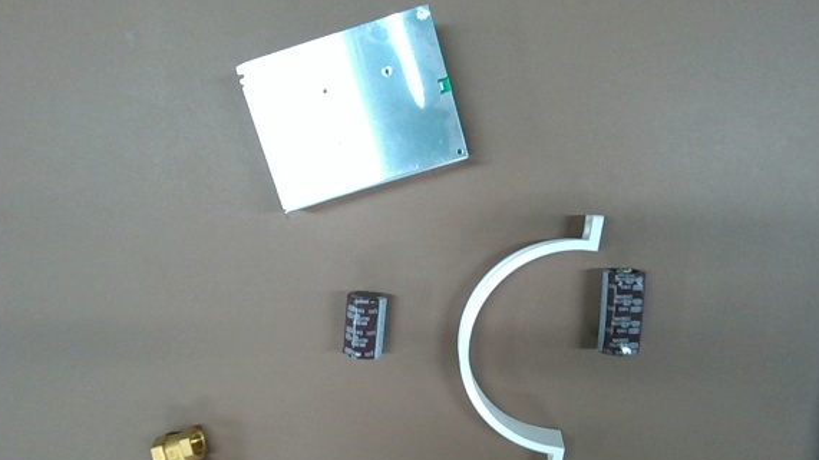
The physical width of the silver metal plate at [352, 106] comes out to 12.8 cm.
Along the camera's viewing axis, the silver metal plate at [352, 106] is 36.0 cm out.
